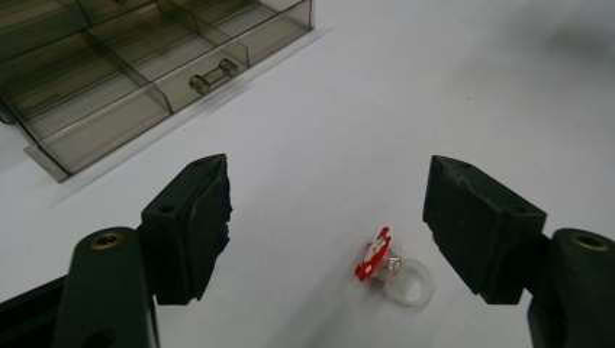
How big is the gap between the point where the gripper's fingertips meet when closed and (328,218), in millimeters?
58

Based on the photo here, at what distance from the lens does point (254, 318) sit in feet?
0.453

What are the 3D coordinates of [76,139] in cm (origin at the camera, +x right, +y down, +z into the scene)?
(-13.0, -1.9, 17.7)

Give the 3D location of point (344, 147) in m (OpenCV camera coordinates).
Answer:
(0.024, -0.017, 0.198)

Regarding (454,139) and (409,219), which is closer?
(409,219)

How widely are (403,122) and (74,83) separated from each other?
0.800 feet

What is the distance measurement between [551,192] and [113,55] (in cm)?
32.3

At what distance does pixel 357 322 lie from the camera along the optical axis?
137 mm

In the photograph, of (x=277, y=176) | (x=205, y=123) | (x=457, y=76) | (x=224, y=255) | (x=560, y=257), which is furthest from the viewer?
(x=457, y=76)

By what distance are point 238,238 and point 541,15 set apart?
34.5cm

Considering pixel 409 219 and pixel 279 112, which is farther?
pixel 279 112

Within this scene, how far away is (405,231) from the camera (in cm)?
16.3

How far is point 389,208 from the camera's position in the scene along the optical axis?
171mm

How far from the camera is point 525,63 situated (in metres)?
0.250

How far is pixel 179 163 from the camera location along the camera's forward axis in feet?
0.628

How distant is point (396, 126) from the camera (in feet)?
0.685

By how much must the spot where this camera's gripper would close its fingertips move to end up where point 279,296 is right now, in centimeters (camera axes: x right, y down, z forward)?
(-2.3, 5.0, 3.1)

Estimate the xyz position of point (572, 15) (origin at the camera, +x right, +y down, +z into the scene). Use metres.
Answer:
(0.251, -0.149, 0.295)

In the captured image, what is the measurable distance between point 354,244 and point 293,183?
0.162 feet

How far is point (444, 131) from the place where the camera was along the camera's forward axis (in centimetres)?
20.6

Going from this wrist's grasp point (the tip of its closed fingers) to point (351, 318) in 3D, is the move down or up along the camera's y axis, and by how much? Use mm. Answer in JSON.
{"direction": "down", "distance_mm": 57}

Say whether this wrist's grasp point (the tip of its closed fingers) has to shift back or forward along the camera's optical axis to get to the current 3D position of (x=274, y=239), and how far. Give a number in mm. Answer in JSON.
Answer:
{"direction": "forward", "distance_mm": 48}

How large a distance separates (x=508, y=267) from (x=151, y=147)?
0.645 feet

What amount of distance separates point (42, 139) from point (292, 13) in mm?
188

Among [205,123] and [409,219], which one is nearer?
[409,219]

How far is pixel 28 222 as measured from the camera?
0.167 meters

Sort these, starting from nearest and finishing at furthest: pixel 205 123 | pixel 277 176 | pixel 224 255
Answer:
pixel 224 255
pixel 277 176
pixel 205 123
